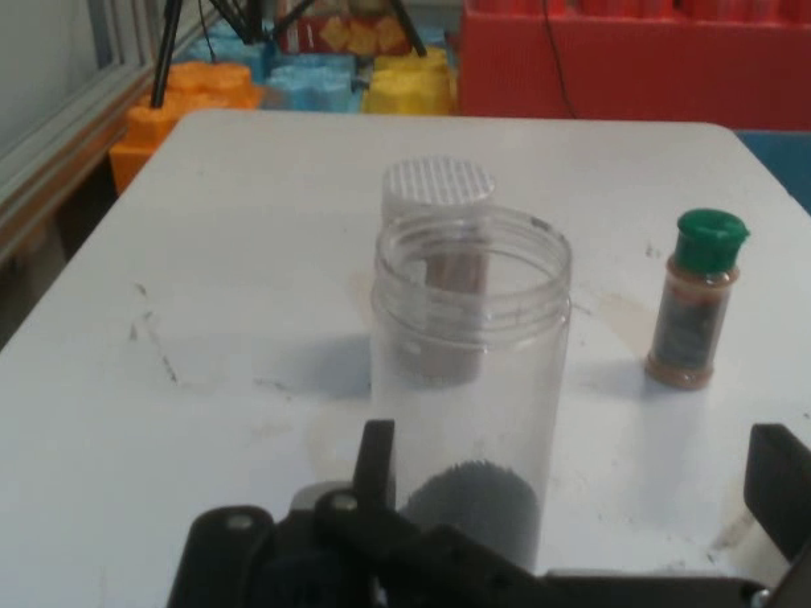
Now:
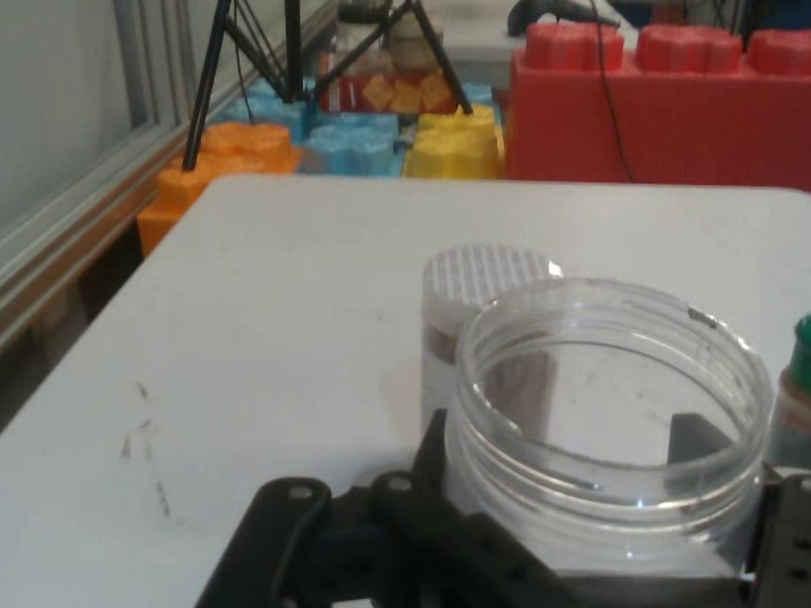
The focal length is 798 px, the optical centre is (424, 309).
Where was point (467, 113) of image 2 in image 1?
[421, 54]
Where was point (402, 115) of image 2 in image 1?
[359, 56]
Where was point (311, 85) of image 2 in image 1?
[270, 26]
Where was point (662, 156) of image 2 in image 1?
[600, 95]
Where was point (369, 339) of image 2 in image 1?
[336, 249]
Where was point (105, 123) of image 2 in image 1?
[74, 62]
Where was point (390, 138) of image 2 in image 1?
[348, 78]
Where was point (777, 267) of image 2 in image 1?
[690, 189]
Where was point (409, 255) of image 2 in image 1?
[369, 180]
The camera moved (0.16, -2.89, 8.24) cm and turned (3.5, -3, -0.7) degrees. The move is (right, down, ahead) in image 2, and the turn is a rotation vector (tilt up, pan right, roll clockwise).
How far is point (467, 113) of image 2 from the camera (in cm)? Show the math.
Match in image 1: (421, 54)
Lens distortion: small
With the camera's turn undone = (421, 54) rotated by (-3.5, 3, 0.7) degrees = (465, 107)
Parallax in y = 107 − 113 = -6 px, too small to triangulate
Depth by eye ≈ 114.6 cm
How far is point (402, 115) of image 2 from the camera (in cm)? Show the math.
Match in image 1: (359, 56)
Lens distortion: small
With the camera's turn undone = (359, 56) rotated by (-3.5, 3, 0.7) degrees = (404, 109)
Parallax in y = 109 − 115 = -6 px, too small to triangulate
Depth by eye ≈ 113.9 cm
